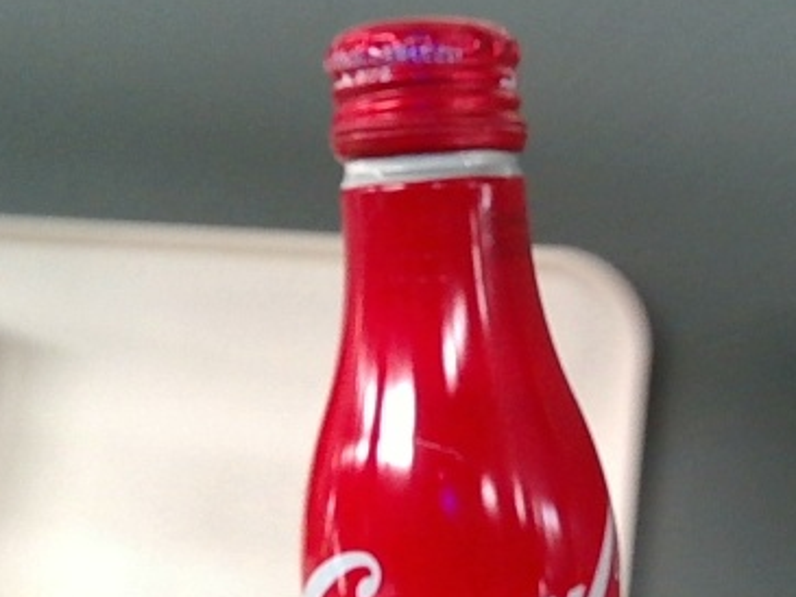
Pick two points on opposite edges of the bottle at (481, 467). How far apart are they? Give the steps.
Physical size ≈ 4.1 cm
Endpoints: (312, 467), (598, 467)
Size in the image = 598 - 312 = 286 px
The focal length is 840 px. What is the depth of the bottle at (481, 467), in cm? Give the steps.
Depth = focal length * physical size / size in the image = 840 * 4.1 / 286 = 12.0 cm
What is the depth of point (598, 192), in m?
0.290
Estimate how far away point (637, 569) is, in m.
0.284
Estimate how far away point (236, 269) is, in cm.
30.7
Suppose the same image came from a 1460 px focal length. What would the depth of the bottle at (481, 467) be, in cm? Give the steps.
Depth = focal length * physical size / size in the image = 1460 * 4.1 / 286 = 20.9 cm
